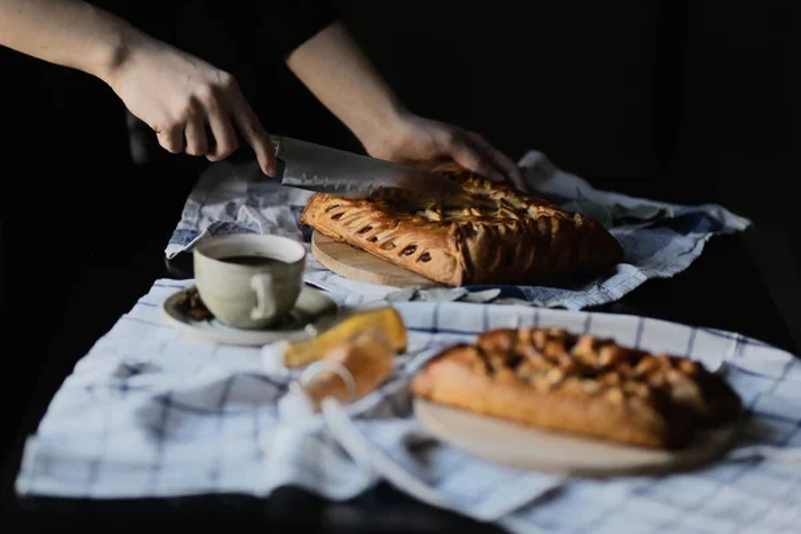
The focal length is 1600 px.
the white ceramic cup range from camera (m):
1.2
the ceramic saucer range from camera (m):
1.3
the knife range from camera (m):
1.6
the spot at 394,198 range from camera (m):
1.6
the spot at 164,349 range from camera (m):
1.3
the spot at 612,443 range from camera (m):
1.1
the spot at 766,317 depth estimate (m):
1.4
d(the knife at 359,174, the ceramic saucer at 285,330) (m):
0.3
